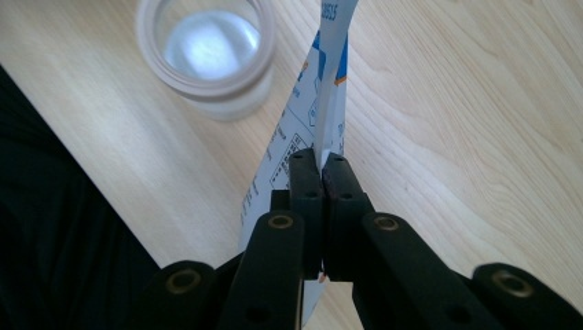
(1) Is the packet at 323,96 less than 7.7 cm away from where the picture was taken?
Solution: no
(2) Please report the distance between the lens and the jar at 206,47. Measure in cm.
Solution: 20.4
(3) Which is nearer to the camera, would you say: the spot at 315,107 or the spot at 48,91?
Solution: spot at 315,107
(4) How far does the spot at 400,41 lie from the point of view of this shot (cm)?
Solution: 27.6
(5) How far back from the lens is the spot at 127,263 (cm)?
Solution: 31.0
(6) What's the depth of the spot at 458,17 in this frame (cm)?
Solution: 28.1
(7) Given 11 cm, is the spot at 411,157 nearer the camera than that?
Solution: no
